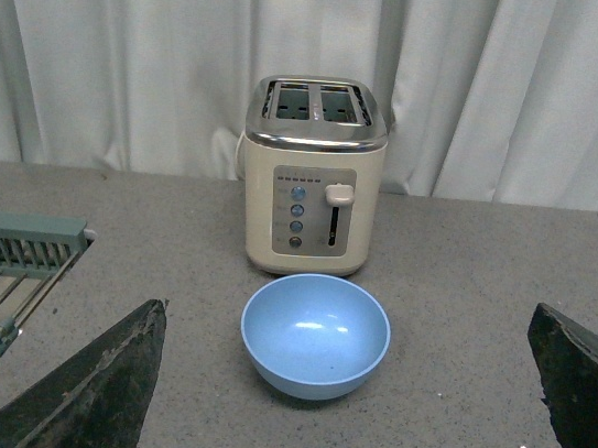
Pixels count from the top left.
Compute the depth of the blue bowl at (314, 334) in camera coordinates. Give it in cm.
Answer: about 45.3 centimeters
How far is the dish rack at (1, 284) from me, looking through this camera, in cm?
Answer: about 59.6 centimeters
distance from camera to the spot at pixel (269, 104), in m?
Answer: about 0.529 meters
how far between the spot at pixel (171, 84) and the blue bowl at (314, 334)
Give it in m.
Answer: about 0.455 meters
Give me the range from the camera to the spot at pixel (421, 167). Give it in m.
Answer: about 0.711 meters
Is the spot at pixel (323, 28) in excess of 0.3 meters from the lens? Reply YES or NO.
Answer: YES
